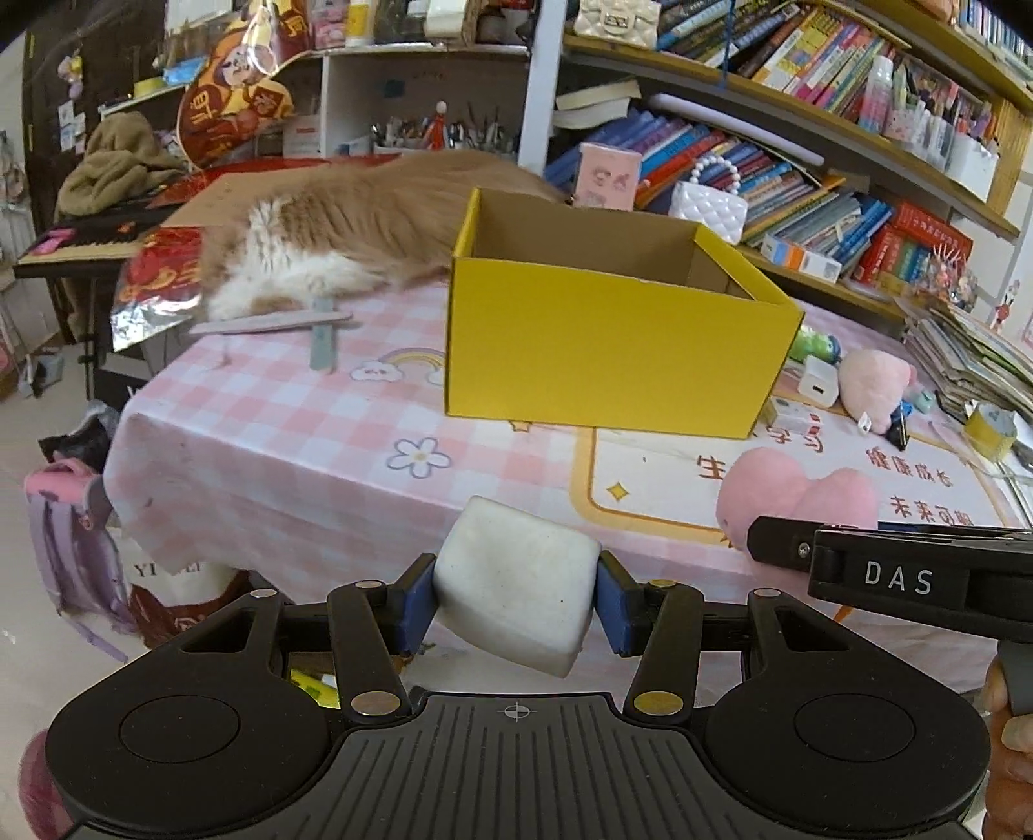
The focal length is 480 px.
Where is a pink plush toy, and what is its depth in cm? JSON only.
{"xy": [766, 483], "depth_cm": 18.5}
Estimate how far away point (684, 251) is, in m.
0.457
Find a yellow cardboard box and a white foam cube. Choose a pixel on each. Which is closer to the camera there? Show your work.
Yellow cardboard box: at (611, 319), depth ≈ 28.6 cm
White foam cube: at (514, 576), depth ≈ 13.5 cm
Compare the depths: 13.5 < 28.6
Closer: white foam cube
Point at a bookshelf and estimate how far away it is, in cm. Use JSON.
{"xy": [665, 68], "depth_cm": 55.6}
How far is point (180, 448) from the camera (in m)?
0.302
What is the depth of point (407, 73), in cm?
81.0
